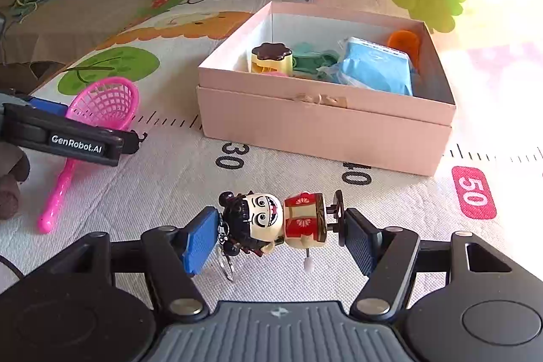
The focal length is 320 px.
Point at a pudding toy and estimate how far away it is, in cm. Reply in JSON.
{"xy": [271, 57], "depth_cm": 30.3}
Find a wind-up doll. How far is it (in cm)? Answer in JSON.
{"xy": [275, 221], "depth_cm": 12.4}
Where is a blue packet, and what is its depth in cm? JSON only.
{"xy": [377, 66], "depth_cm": 24.1}
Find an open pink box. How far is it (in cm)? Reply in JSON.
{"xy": [318, 127], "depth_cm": 23.5}
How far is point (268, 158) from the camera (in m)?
0.26
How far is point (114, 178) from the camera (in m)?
0.24
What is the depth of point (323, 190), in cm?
22.9
